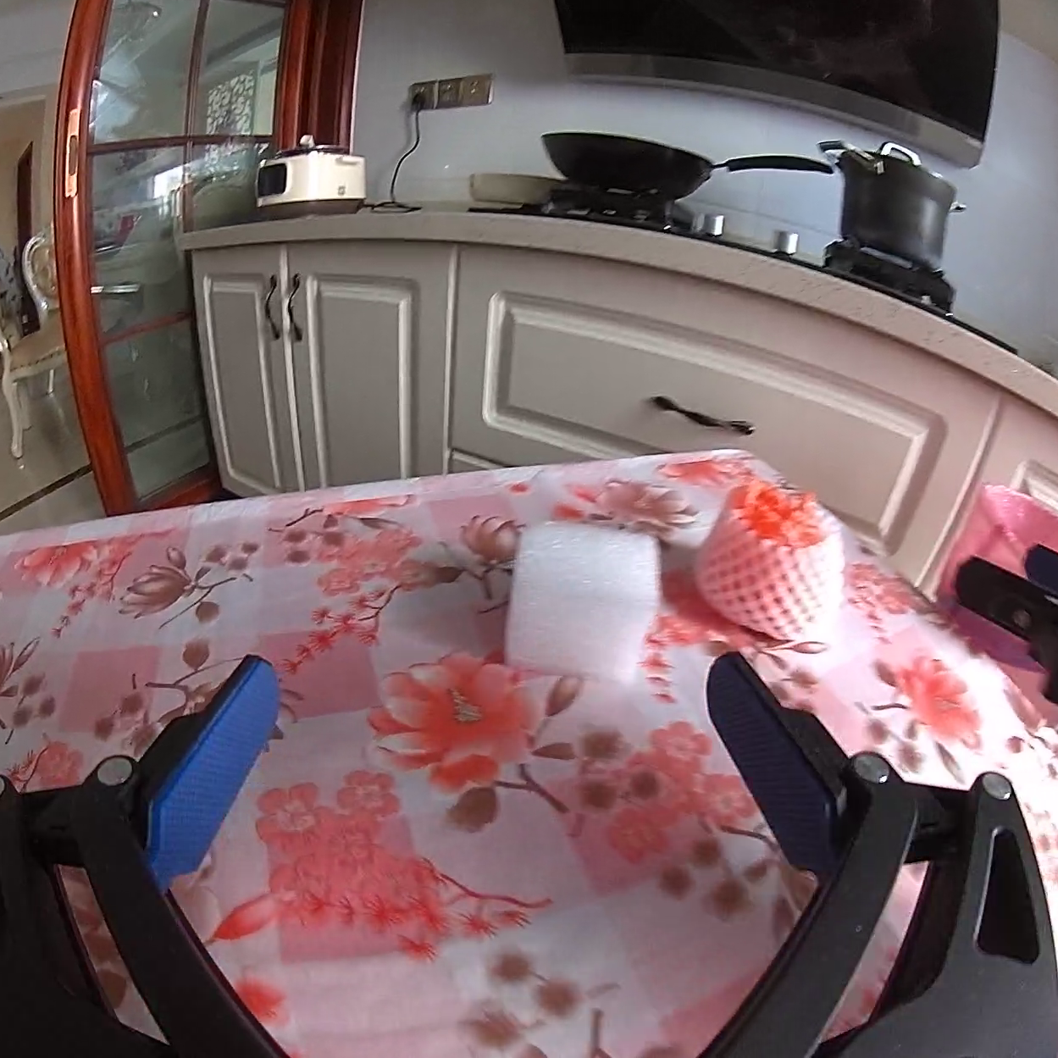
Prompt: gripper aperture needed for the white foam block in centimeters? Leave out the unit.
Response: 7

Prompt: Which is farther from the spot the photo was taken from, the white foam block or the red-and-white patterned cloth?
Response: white foam block

